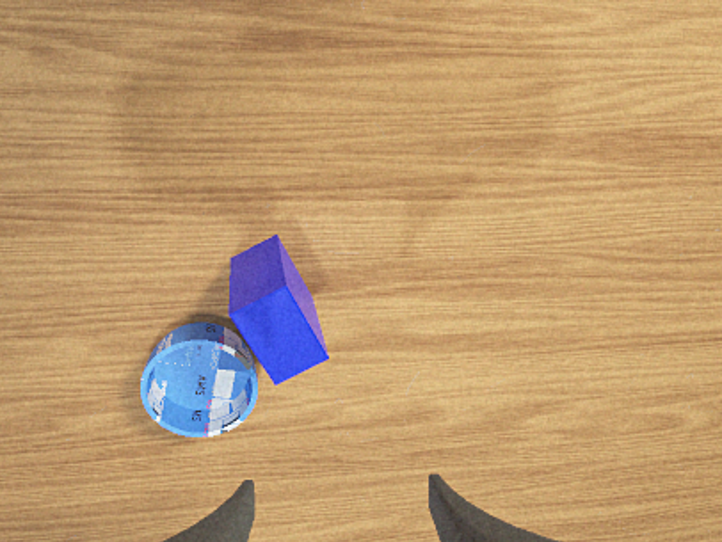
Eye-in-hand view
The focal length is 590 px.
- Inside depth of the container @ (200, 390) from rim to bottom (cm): 2
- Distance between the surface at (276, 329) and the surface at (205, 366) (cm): 8
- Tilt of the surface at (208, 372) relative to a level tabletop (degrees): 0
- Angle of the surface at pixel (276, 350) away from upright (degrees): 90
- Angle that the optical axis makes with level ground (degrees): 66
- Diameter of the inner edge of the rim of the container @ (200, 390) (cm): 5
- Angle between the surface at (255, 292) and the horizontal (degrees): 89
